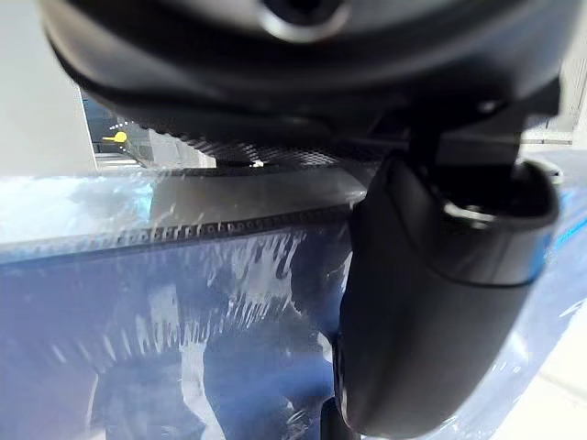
[INFO] estimated 3D distance, the surface at (96,191) to the surface at (332,233) (millimeters): 74
[INFO] the surface at (96,191) depth (millimeters): 85
[INFO] the surface at (332,233) distance from viewpoint (millimeters): 82
[INFO] the surface at (342,256) distance from lens (millimeters): 87
[INFO] the surface at (48,197) z distance from camera (millimeters): 80
[INFO] the surface at (81,412) distance from lens (millimeters): 91
